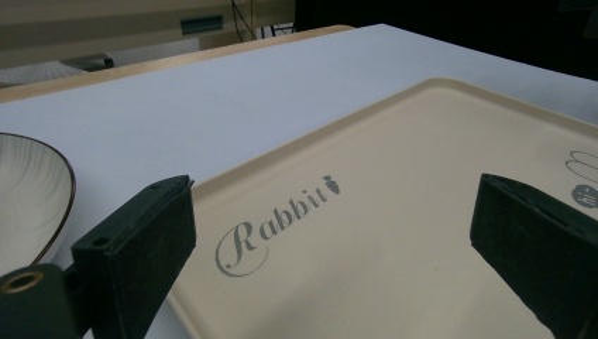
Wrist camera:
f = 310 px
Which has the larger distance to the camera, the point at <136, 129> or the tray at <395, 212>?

The point at <136, 129>

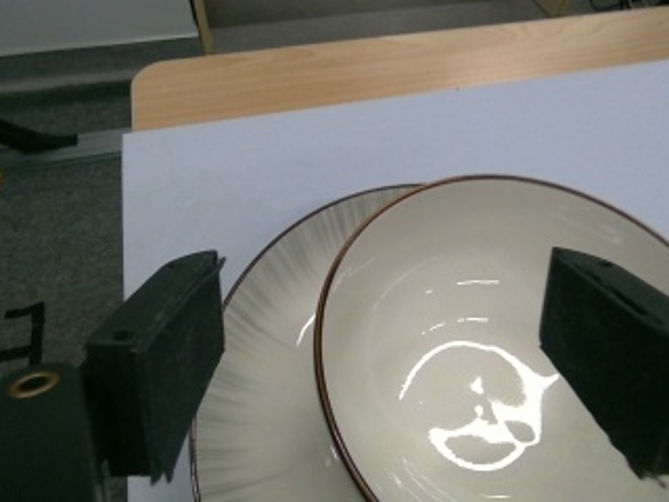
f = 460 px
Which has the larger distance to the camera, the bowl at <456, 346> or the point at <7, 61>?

The point at <7, 61>

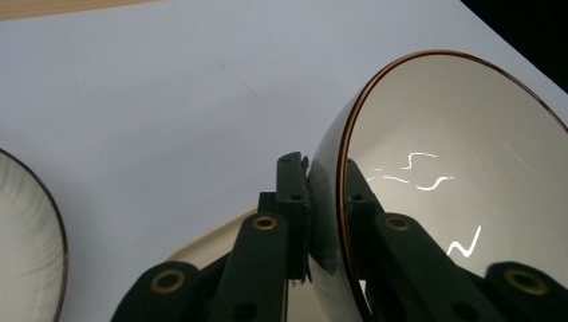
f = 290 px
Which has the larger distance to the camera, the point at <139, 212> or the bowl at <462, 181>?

The point at <139, 212>

